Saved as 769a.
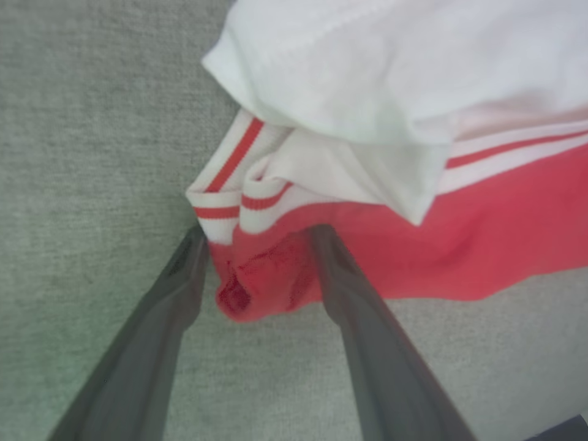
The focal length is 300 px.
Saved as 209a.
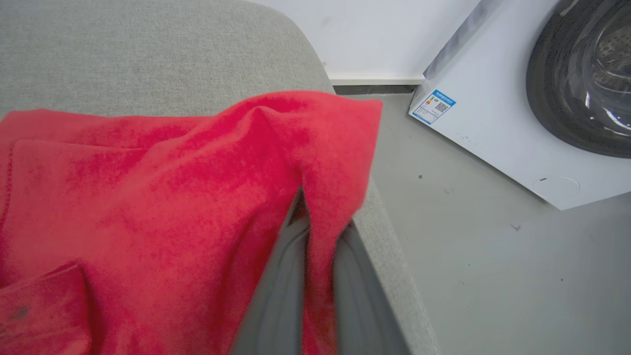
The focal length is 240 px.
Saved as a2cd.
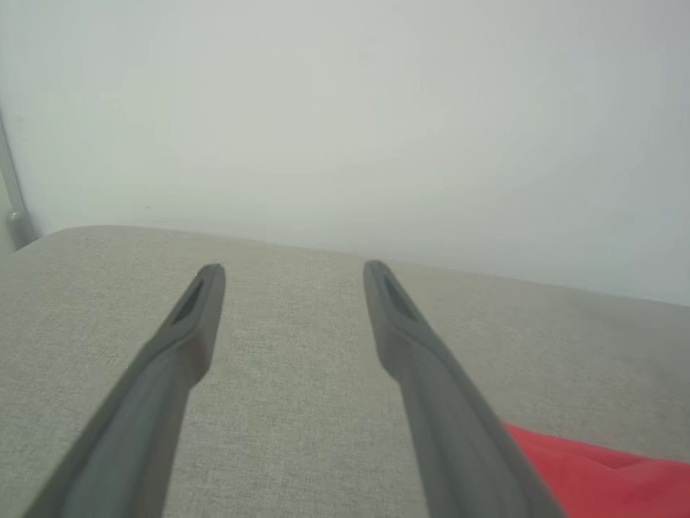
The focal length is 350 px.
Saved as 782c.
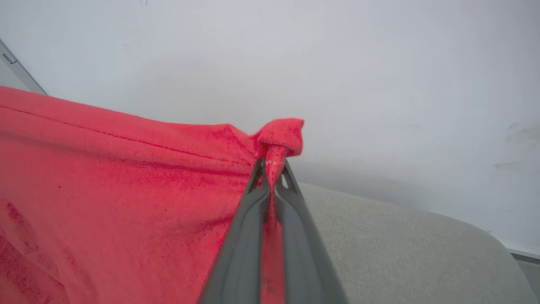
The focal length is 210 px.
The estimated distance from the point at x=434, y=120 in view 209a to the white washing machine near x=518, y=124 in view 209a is 0.234m.
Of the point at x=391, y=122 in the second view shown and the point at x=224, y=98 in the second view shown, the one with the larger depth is the point at x=391, y=122 in the second view shown.
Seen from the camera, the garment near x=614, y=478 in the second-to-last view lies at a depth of 0.242m.
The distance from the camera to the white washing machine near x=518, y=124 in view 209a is 0.697m.
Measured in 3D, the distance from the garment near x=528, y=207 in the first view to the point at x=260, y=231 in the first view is 0.118m.
